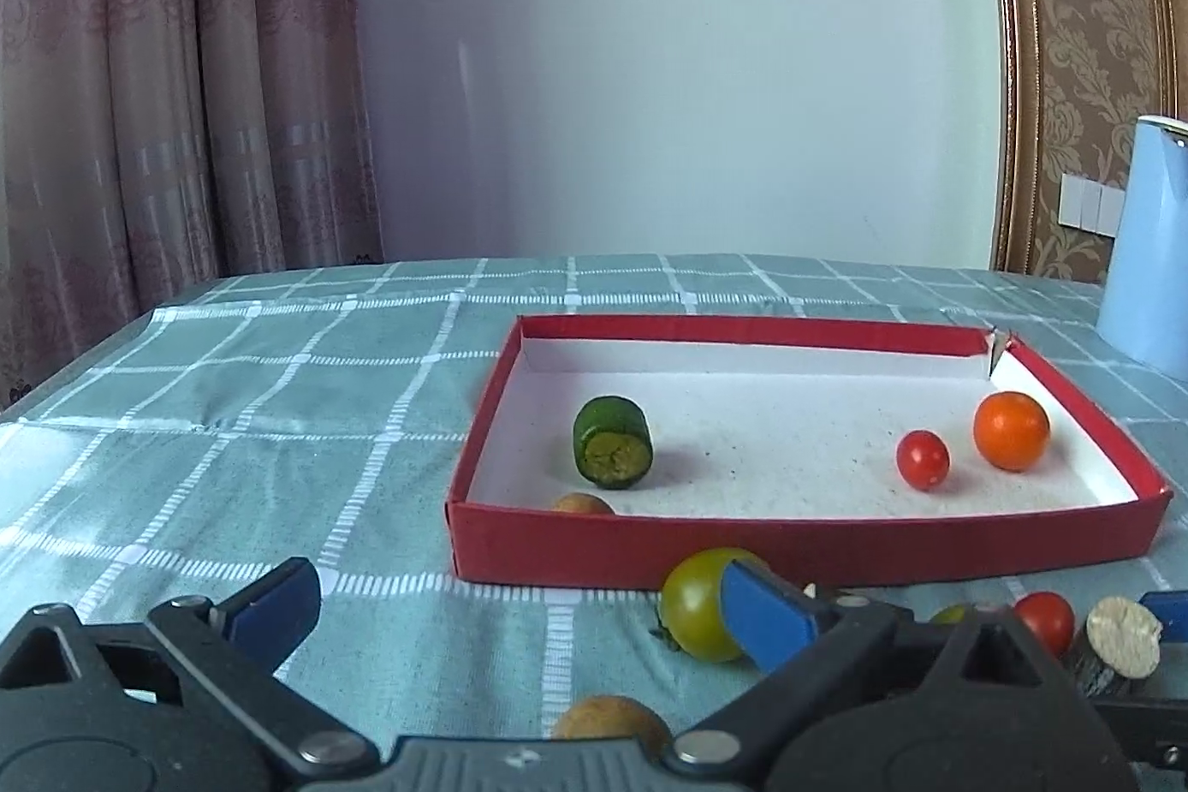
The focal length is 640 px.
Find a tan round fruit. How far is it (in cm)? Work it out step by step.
Pixel: (574, 503)
Opposite edges: (557, 501), (610, 505)
Size in pixels = sqrt((610 - 557)**2 + (505 - 501)**2) = 53 px
True size ~ 1.8 cm
Distance from the camera = focal length * true size / size in pixels = 640 * 1.8 / 53 = 21.7 cm
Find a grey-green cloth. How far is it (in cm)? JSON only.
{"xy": [275, 418], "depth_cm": 33.9}
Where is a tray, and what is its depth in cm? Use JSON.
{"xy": [779, 421], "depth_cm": 30.9}
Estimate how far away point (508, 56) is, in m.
1.082
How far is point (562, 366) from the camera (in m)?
0.372
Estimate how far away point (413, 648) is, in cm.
19.3
